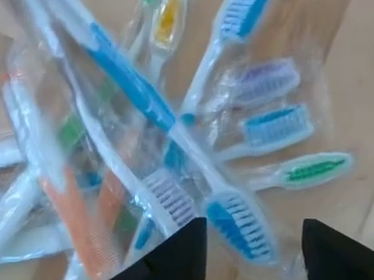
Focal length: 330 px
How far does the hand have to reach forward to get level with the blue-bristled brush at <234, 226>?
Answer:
about 2.2 cm
